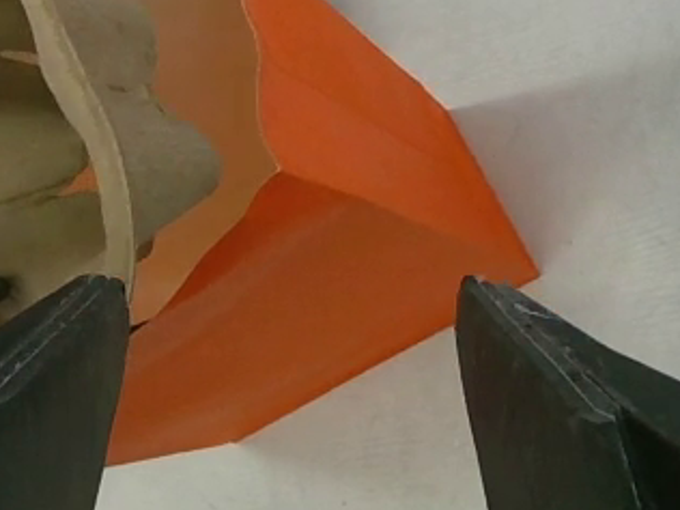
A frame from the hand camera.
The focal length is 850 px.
Question: Does the spot at pixel (455, 69) fall at a range of less than 9.7in from the camera?
Answer: No.

Question: Please determine whether the spot at pixel (653, 437) is closer to the camera than the spot at pixel (480, 388).
Answer: Yes.

Question: How far is the spot at pixel (661, 203) from the spot at pixel (293, 29)? Use a full sentence.
Answer: In the real scene, the spot at pixel (661, 203) and the spot at pixel (293, 29) are separated by 9.6in, point to point.

Question: How far away does the spot at pixel (661, 203) sit from the point where this was shot? Use a full sentence.
Answer: Judging by eye, the spot at pixel (661, 203) is 17.1in from the camera.

Question: how far away is the spot at pixel (97, 207) from the camera in this shot
Use a full sentence.
Answer: Measured from the camera, the spot at pixel (97, 207) is 9.8in away.

